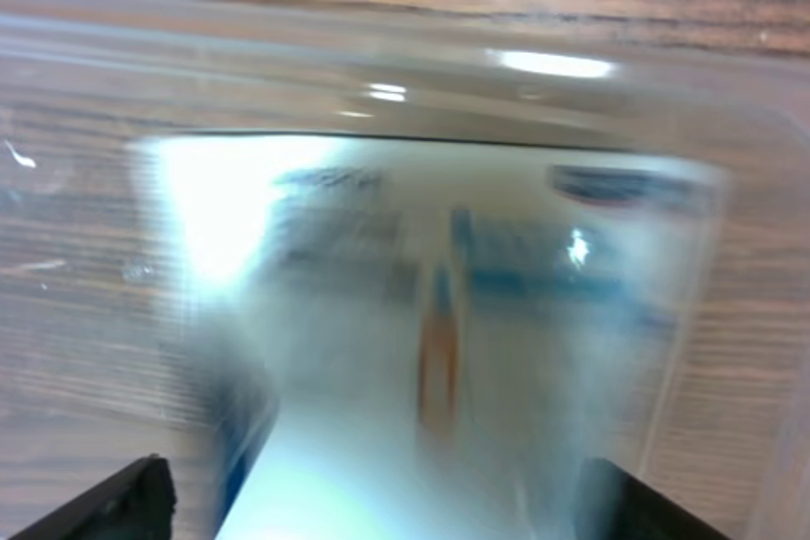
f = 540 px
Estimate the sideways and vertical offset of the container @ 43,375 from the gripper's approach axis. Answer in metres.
0.128 metres to the left / 0.046 metres down
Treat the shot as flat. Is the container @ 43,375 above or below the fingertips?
above
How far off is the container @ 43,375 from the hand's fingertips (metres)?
0.172 metres
